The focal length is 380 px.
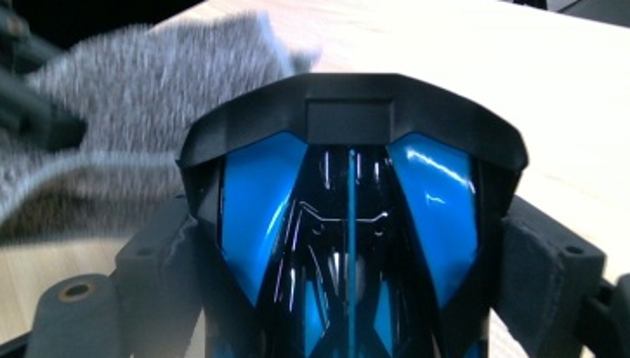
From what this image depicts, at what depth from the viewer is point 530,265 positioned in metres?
0.071

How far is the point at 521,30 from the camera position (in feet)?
1.157

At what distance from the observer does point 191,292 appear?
7.6 cm

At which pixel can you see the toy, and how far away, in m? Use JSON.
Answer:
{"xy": [351, 193], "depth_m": 0.076}

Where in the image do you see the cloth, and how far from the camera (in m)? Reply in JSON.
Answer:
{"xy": [137, 63], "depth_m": 0.136}

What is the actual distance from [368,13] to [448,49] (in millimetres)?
116

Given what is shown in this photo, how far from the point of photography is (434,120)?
0.074 metres

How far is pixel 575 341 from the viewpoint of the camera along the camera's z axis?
0.068 m

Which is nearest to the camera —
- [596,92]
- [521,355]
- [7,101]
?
[7,101]

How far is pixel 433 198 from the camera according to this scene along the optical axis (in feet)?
0.243

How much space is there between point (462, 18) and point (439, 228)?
374 mm

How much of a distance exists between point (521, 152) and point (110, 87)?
134 mm

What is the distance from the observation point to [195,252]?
0.252 ft

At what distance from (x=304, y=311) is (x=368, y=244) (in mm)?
19

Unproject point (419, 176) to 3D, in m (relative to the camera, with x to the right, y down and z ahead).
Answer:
(0.020, 0.000, 0.074)

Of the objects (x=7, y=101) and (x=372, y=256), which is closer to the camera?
(x=372, y=256)

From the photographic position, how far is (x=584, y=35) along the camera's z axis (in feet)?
1.088

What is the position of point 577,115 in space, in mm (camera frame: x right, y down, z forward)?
(184, -45, 270)
